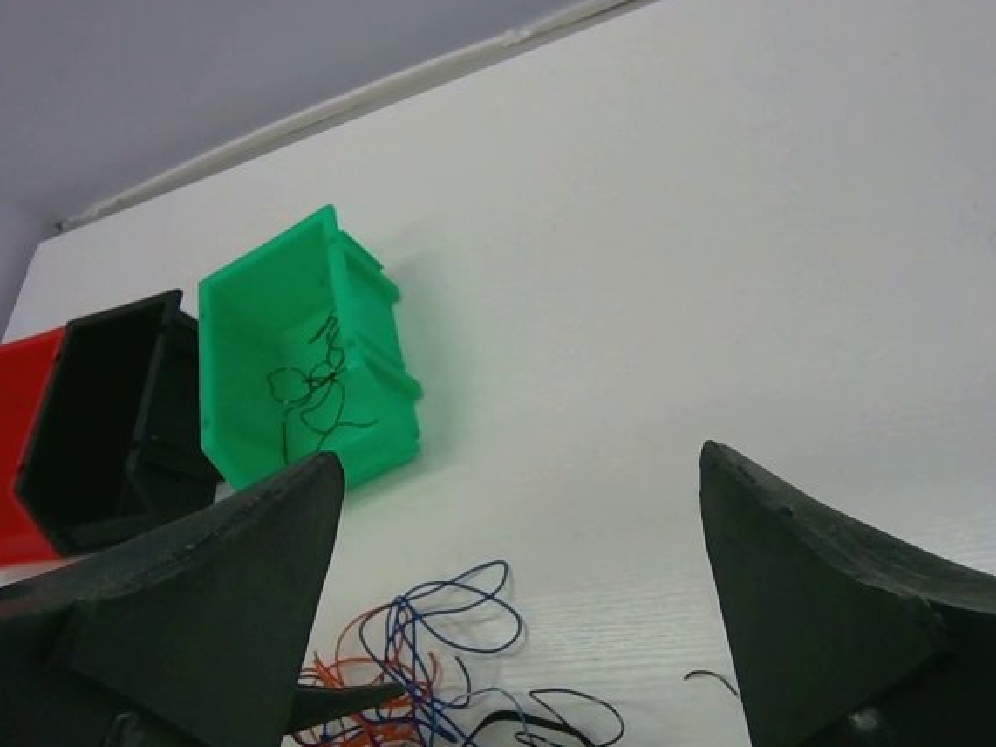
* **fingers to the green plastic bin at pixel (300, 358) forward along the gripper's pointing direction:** 10.6 in
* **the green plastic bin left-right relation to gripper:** left
